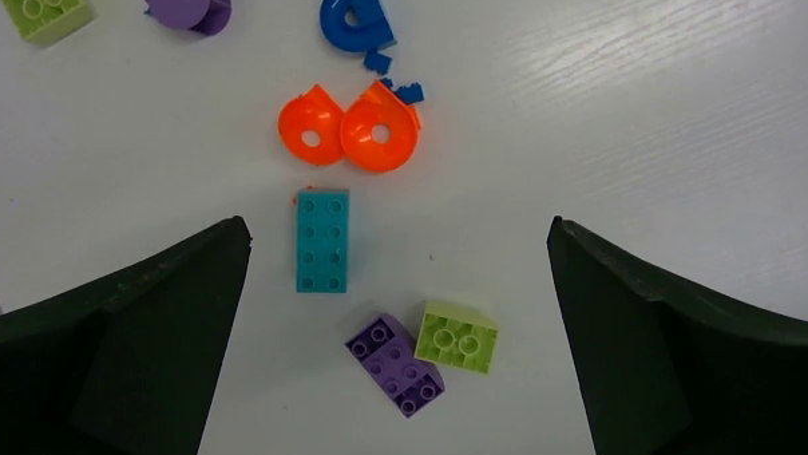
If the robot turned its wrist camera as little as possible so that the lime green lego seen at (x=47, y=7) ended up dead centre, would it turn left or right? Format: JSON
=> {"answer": "left"}
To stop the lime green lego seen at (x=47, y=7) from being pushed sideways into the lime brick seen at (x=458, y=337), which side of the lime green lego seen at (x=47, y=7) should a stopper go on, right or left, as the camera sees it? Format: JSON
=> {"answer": "right"}
